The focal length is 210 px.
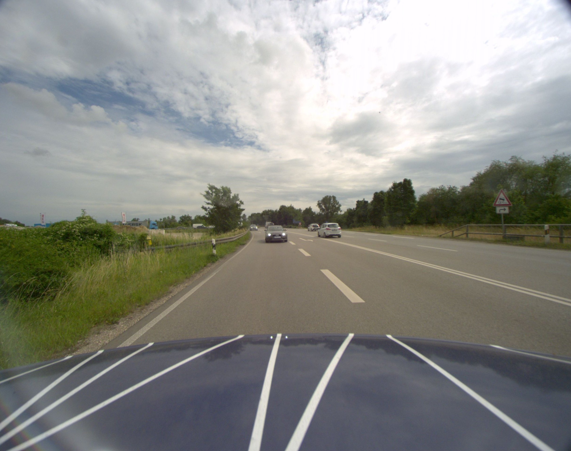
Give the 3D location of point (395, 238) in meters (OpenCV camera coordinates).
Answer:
(10.14, 1.25, 20.06)

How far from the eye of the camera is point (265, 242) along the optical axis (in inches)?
769

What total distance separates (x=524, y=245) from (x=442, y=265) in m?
7.55

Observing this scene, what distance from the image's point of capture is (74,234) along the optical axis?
10.1m

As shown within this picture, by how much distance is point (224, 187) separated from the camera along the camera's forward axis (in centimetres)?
2983

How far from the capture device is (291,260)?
31.5 ft

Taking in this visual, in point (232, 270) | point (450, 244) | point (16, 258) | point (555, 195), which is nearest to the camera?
point (16, 258)

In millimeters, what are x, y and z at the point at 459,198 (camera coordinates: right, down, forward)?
(30324, -4721, 38243)

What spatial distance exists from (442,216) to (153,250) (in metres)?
45.2

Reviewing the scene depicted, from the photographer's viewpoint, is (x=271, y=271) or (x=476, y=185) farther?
(x=476, y=185)

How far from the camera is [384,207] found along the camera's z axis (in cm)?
4421

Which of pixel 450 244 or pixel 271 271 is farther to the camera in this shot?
pixel 450 244

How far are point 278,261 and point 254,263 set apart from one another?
117 cm

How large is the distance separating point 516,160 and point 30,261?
153 ft

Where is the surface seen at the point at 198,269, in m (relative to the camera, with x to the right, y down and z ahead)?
(-3.23, 1.61, 7.77)

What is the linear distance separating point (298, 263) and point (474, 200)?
1447 inches

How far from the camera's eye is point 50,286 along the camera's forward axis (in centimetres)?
482

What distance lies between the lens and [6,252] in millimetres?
4475

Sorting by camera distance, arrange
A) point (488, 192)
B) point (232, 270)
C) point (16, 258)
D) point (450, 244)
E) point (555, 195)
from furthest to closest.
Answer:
point (488, 192) → point (555, 195) → point (450, 244) → point (232, 270) → point (16, 258)

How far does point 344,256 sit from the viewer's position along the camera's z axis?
33.8 feet

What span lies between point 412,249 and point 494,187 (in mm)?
31185

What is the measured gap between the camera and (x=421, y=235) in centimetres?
2203

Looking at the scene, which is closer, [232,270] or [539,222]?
[232,270]
